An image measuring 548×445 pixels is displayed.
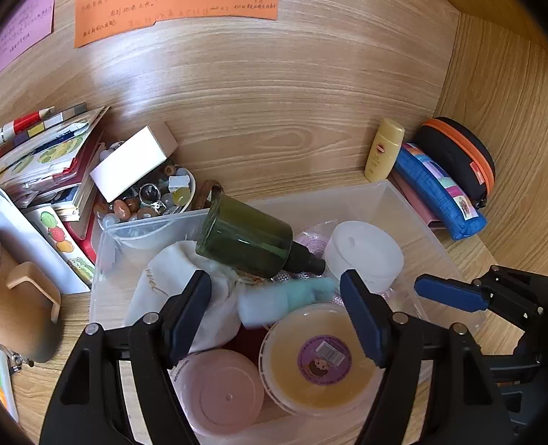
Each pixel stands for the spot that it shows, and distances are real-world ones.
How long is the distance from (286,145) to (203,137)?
4.11 inches

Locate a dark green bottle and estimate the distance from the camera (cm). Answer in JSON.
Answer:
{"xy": [248, 239], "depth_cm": 12.7}

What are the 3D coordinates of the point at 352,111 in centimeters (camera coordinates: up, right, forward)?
(15.0, 10.6, 26.3)

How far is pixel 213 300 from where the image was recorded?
0.367 ft

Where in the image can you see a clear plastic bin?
(385, 208)

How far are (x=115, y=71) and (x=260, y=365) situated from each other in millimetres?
265

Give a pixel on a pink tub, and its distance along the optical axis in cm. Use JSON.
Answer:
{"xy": [219, 391], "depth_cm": 9.1}

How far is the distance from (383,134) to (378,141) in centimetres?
1.5

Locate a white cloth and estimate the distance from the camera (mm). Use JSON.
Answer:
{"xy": [168, 283], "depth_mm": 116}

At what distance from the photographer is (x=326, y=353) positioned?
0.10 m

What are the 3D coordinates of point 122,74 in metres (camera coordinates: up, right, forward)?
(0.142, -0.148, 0.143)

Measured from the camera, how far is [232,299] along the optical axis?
0.12m

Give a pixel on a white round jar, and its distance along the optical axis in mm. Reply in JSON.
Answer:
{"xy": [364, 250], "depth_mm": 159}

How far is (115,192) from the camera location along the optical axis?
155 millimetres

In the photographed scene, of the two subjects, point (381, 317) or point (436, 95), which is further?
point (436, 95)

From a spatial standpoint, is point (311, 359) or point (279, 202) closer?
point (311, 359)

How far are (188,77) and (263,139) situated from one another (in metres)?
0.12

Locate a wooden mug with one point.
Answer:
(19, 315)

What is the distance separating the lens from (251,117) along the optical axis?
0.756ft

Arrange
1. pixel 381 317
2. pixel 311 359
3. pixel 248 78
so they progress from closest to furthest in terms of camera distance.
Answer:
pixel 381 317, pixel 311 359, pixel 248 78

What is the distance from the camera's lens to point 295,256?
0.487ft

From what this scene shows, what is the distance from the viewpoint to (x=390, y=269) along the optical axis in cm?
15.2

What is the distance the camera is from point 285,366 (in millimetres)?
94
